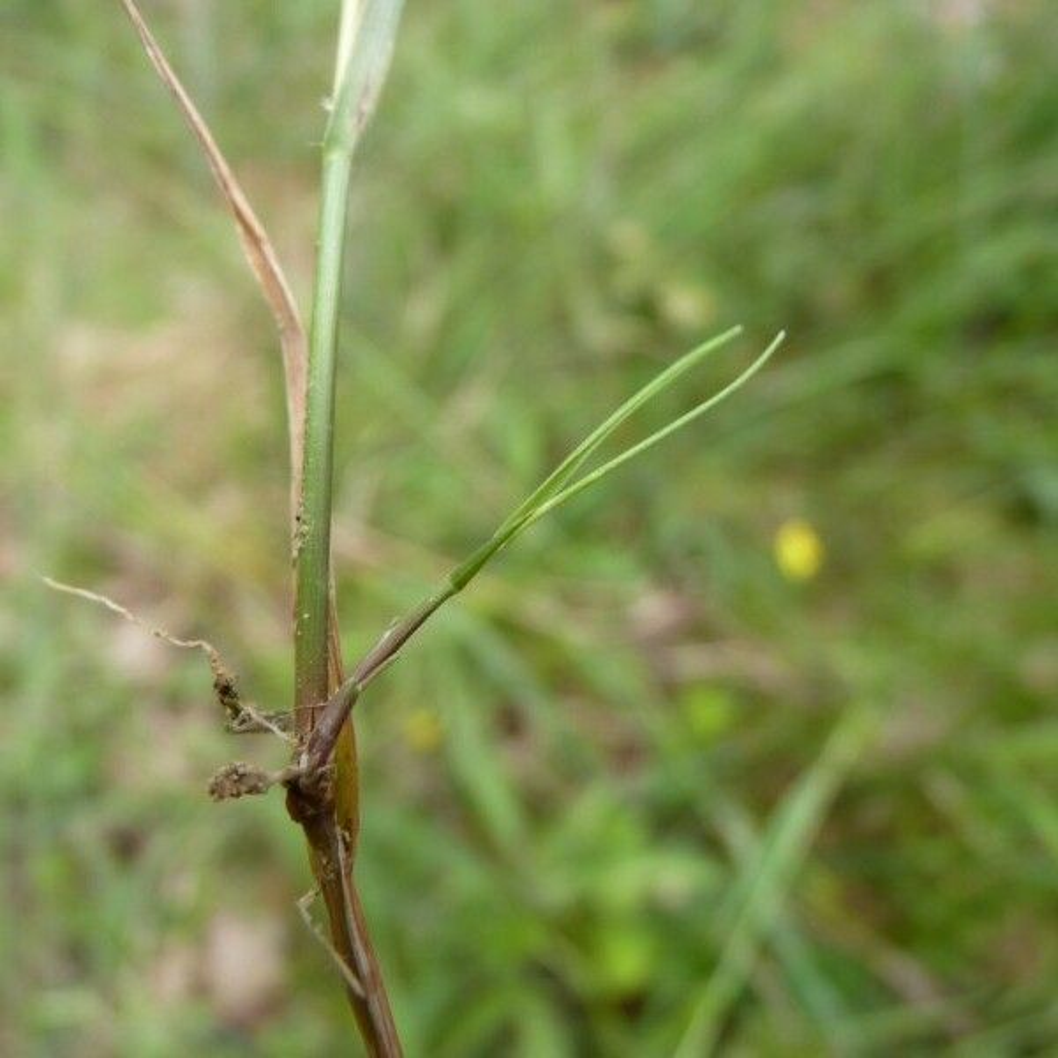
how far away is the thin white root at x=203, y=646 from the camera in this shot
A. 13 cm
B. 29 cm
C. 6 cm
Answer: A. 13 cm
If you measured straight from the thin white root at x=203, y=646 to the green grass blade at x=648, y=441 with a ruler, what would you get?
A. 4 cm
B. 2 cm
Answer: A. 4 cm
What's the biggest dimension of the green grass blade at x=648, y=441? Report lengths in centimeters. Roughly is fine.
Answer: 2 cm
